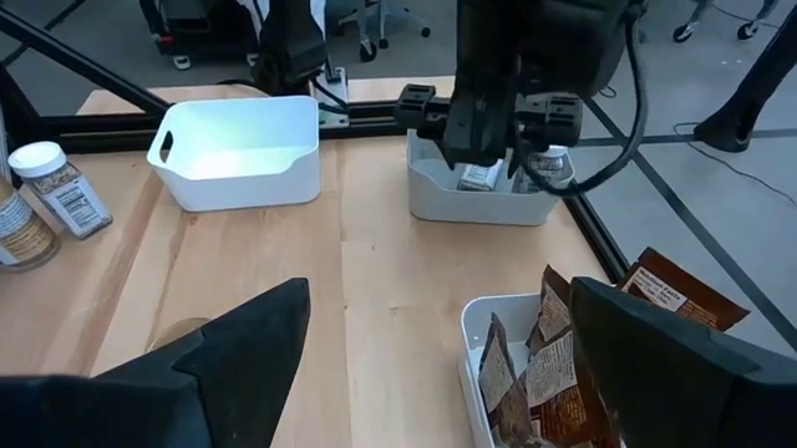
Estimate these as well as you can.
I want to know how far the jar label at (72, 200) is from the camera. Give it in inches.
17.3
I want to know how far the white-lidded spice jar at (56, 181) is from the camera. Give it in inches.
16.5
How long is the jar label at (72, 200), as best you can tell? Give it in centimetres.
6.0
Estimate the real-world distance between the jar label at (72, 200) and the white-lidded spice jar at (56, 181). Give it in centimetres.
2.9
